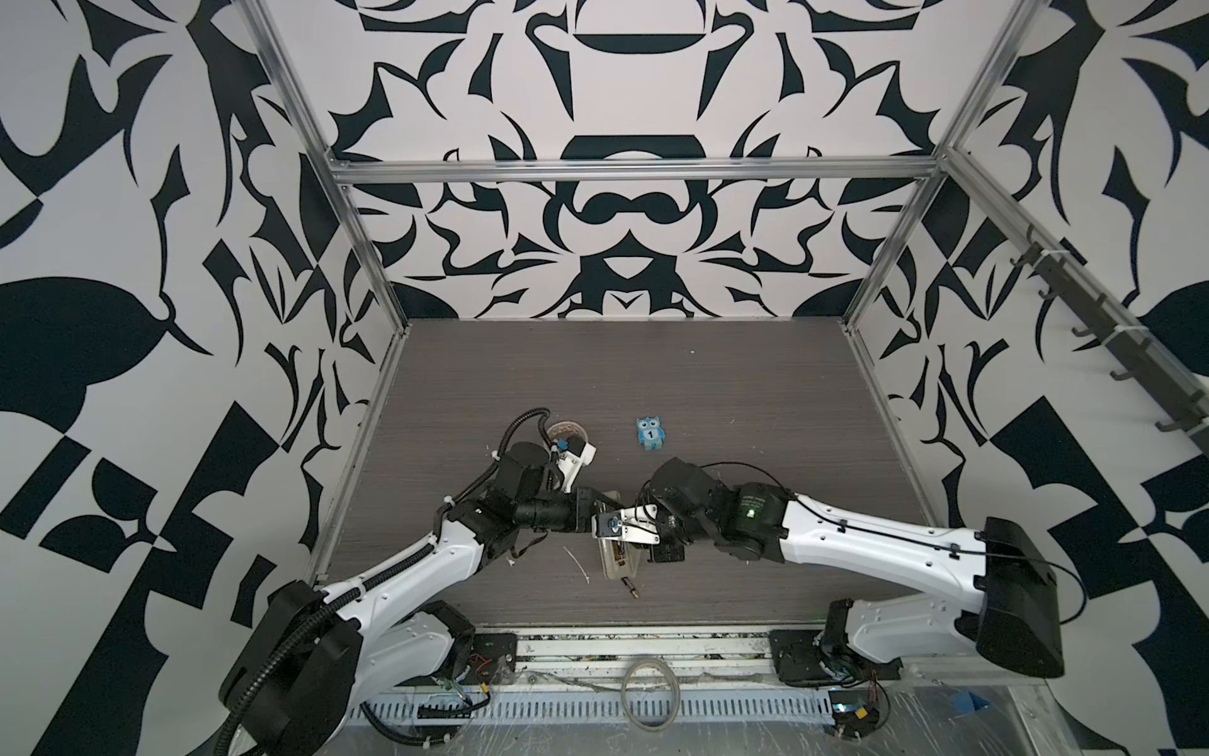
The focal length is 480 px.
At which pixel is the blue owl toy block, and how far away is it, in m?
(650, 431), 1.004 m
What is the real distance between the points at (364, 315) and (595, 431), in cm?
60.5
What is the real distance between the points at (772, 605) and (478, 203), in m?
0.961
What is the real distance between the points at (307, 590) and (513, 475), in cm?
25.5
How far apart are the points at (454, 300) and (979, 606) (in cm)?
114.3
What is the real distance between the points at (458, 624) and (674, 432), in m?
0.545
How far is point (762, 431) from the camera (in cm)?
102.8
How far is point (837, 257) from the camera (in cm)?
113.9
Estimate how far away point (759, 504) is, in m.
0.554
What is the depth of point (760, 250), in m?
1.131
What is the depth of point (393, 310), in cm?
120.7
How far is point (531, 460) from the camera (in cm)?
65.3
